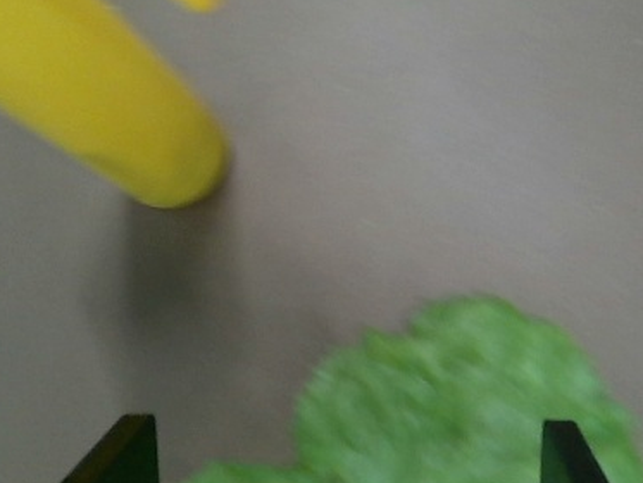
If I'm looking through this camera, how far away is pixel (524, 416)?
21.4 cm

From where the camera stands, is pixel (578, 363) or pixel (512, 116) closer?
Pixel (578, 363)

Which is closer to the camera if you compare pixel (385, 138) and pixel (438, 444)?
Pixel (438, 444)

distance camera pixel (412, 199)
25.5 cm

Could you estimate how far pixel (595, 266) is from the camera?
22.8 cm

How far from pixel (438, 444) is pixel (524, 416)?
2.9 cm

